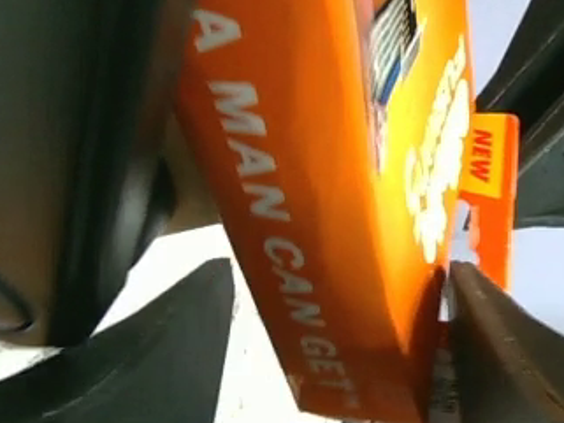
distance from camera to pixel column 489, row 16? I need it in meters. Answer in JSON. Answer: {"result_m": 0.692}
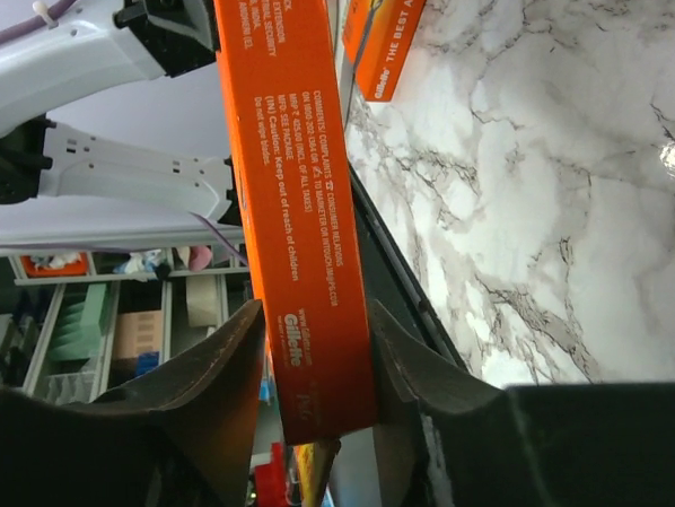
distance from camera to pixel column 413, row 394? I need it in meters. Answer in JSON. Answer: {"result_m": 0.071}
